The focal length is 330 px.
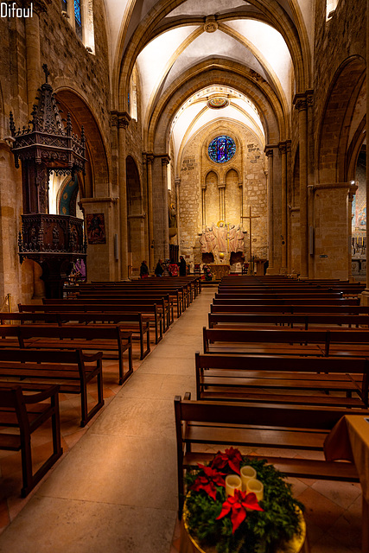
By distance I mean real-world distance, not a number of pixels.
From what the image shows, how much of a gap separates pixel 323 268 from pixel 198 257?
1666cm

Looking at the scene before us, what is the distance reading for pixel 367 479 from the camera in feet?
4.36

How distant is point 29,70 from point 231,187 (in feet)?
72.2

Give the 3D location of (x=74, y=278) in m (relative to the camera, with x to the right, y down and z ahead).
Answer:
(-5.89, 0.12, 17.45)

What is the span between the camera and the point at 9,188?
654cm

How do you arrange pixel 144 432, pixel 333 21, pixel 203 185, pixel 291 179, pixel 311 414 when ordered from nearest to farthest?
pixel 311 414
pixel 144 432
pixel 333 21
pixel 291 179
pixel 203 185

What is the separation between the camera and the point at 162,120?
19.4 m

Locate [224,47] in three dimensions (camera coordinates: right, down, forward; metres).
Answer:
(2.20, -12.63, 17.97)

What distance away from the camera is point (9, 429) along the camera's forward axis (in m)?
2.91

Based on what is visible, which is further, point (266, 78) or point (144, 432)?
point (266, 78)

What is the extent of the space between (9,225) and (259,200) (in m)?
22.9

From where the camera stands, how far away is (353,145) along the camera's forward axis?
13.1 meters

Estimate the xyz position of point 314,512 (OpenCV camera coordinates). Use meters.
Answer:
(0.74, 1.34, 1.84)

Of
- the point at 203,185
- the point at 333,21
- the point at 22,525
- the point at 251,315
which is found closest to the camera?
the point at 22,525

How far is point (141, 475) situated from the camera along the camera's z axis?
2209 millimetres

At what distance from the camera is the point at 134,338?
511cm

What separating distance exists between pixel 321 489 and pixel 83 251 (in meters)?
6.42

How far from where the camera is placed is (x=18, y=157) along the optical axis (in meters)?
6.52

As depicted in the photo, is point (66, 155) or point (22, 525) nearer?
point (22, 525)

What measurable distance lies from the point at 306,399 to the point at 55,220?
232 inches

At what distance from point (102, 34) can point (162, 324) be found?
1177 cm

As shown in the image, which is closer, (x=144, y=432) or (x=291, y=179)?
(x=144, y=432)

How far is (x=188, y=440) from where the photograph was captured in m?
1.85
